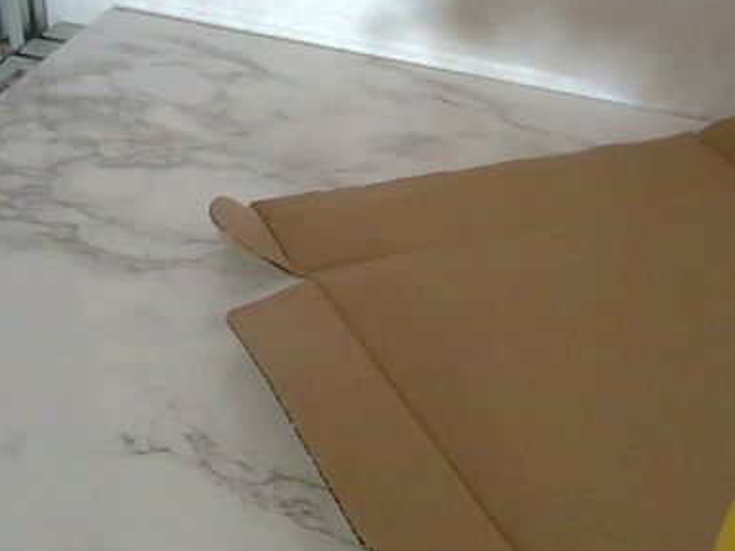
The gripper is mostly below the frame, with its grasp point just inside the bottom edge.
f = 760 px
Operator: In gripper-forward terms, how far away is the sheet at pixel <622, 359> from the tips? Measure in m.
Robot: Roughly 0.169 meters.
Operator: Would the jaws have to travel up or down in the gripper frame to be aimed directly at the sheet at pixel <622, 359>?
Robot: In the gripper's own frame, the vertical direction toward the sheet at pixel <622, 359> is down.
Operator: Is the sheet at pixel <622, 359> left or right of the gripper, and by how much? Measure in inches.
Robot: Roughly 4.1 inches right for the sheet at pixel <622, 359>.
